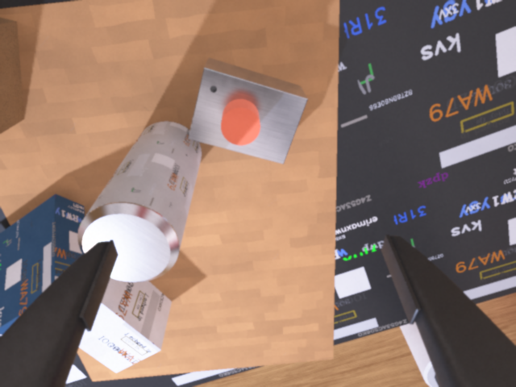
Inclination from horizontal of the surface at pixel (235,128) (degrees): 0
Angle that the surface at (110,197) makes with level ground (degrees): 90
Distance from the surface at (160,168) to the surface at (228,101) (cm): 6.9
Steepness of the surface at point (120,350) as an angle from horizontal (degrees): 0
